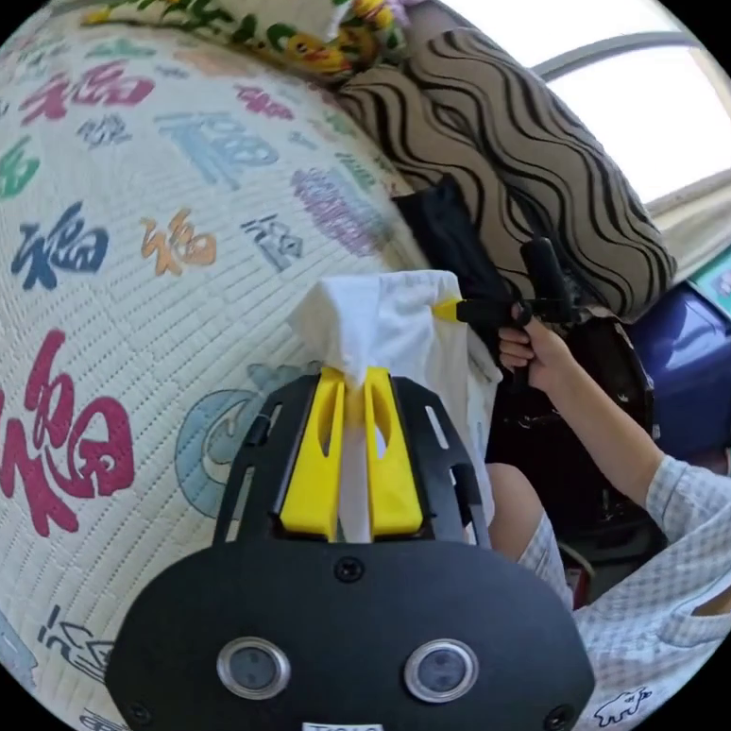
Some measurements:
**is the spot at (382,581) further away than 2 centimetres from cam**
yes

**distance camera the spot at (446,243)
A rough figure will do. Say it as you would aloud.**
thirty-eight centimetres

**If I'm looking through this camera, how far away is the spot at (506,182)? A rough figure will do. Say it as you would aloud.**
fifty-five centimetres

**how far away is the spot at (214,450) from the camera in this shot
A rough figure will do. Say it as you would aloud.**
sixteen centimetres

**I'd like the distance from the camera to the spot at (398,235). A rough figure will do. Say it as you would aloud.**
thirty-eight centimetres

